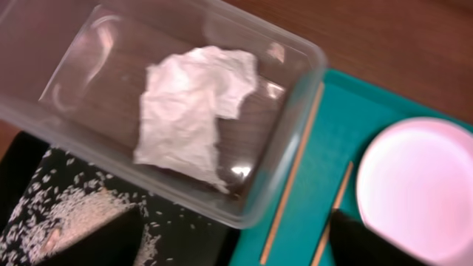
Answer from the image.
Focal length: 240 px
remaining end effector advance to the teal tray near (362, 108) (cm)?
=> 23.3cm along the approach axis.
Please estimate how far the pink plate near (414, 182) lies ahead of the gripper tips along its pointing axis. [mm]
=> 177mm forward.
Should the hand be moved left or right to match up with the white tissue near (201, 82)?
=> Left for the white tissue near (201, 82).
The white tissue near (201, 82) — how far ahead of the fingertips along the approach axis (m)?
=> That'd be 0.203m.
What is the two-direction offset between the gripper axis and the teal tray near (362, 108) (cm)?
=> Move 16.8cm to the right and 3.8cm down.
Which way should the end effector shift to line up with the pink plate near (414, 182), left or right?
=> Right, that's it.
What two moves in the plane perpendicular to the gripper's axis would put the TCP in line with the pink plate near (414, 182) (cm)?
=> It's 22.9cm to the right and 11.8cm down.
